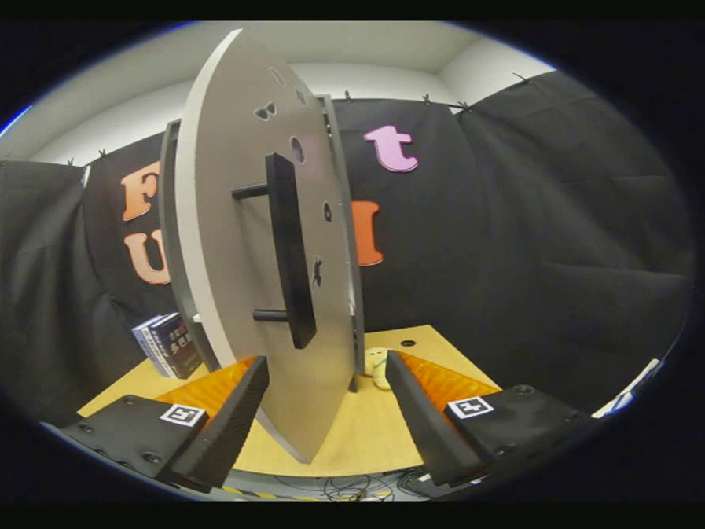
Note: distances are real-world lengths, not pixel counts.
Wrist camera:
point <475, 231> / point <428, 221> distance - 0.218 m.
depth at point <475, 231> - 0.971 m.
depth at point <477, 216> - 0.962 m.
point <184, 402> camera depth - 0.077 m.
